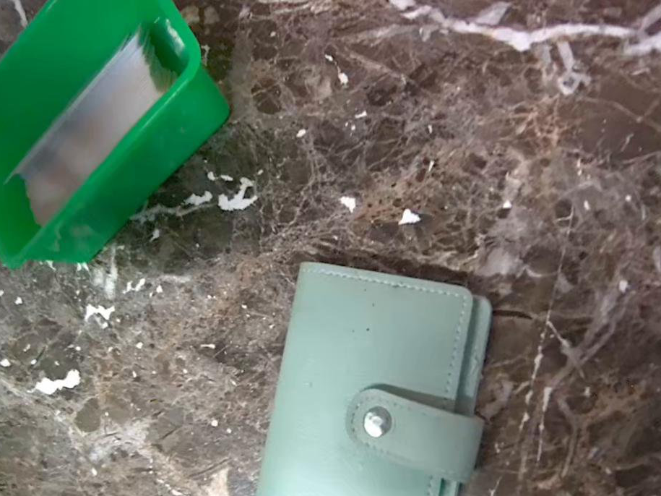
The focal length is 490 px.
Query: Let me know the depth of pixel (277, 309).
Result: 22.1 cm
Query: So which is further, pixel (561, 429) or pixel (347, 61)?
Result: pixel (347, 61)
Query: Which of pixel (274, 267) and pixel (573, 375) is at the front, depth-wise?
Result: pixel (573, 375)
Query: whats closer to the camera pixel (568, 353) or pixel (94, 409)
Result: pixel (568, 353)
